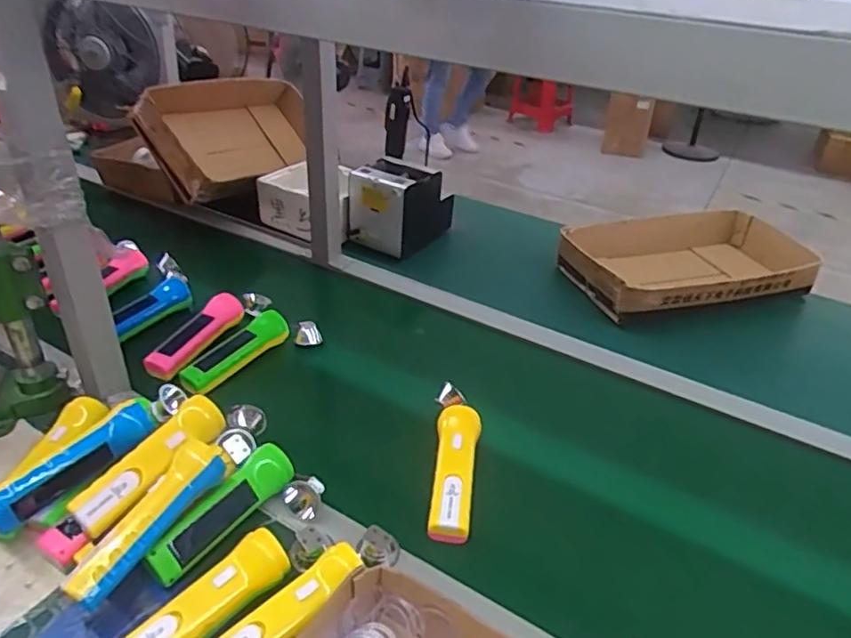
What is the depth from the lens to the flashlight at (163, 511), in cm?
58.0
